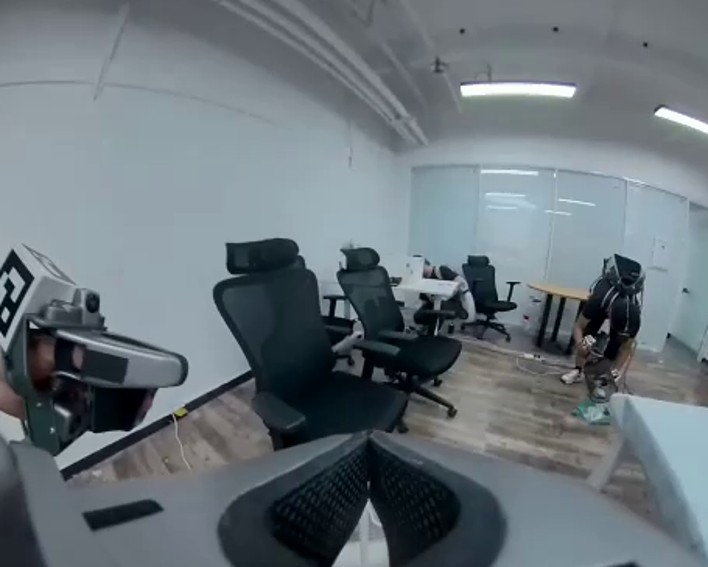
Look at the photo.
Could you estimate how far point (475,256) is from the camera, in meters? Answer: Its depth is about 3.095 meters.
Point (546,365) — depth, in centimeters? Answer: Roughly 185.2 centimeters from the viewpoint.
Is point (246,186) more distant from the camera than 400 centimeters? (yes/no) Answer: No
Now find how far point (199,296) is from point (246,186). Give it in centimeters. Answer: About 87.0 centimeters apart.
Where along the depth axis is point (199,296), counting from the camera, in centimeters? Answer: That's 144.5 centimeters.
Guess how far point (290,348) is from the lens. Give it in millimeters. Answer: It's roughly 997 millimeters from the lens.
